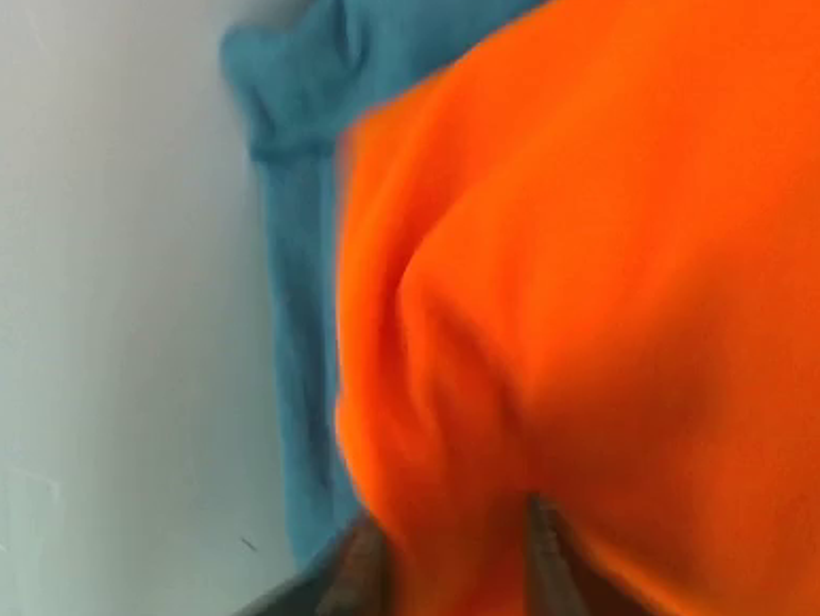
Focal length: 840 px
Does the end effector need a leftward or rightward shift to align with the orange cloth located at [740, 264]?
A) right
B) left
A) right
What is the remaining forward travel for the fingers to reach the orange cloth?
2.8 centimetres.
